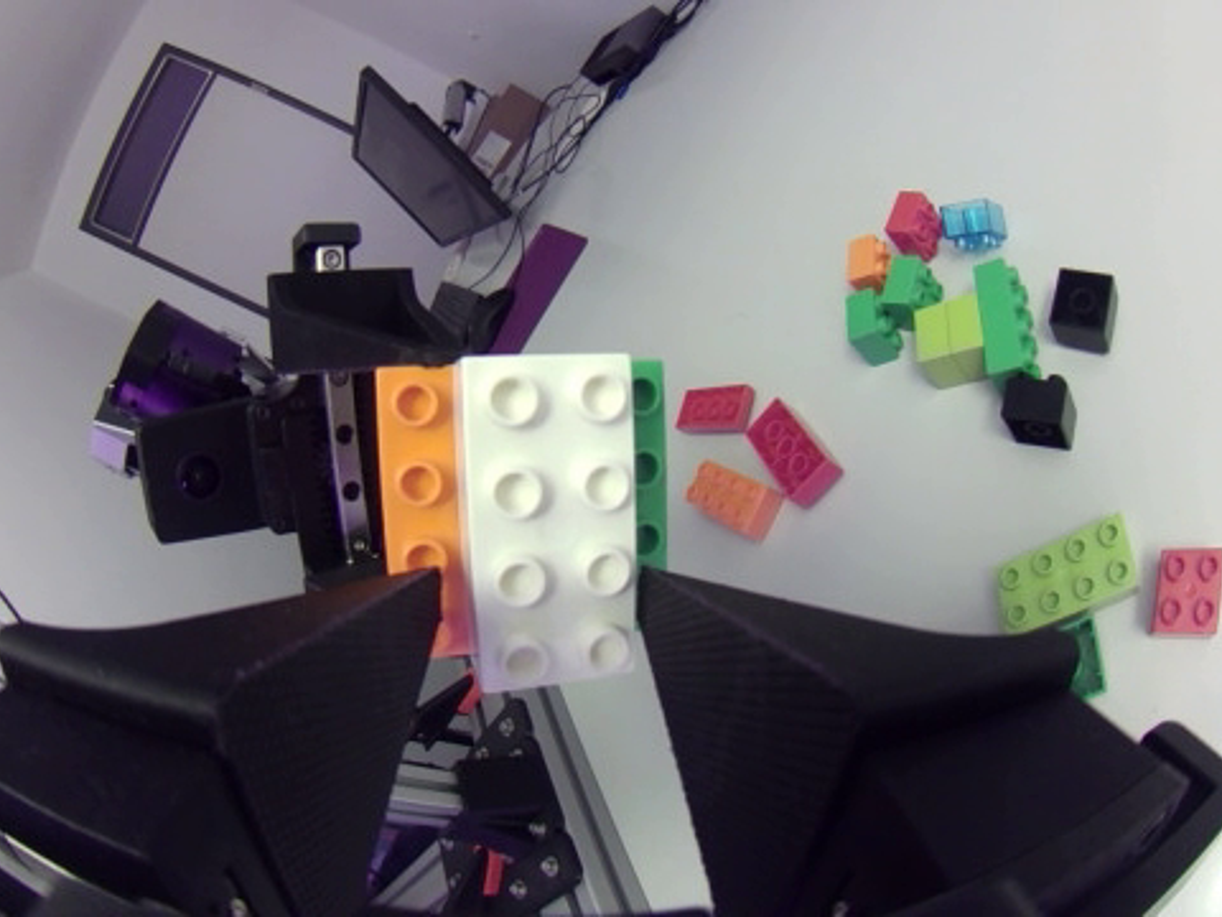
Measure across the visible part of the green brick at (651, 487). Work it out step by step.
Real size ≈ 4.4 cm
Edges: (648, 360), (653, 566)
Apparent size = √((653 − 648)² + (566 − 360)²) = 206 px
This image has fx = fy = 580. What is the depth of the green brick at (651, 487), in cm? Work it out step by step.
Distance = focal length × real size ÷ apparent size = 580 × 4.4 ÷ 206 = 12.4 cm
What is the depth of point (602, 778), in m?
0.34
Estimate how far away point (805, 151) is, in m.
0.43
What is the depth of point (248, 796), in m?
0.05
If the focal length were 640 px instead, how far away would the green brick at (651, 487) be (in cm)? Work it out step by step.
Distance = focal length × real size ÷ apparent size = 640 × 4.4 ÷ 206 = 13.7 cm
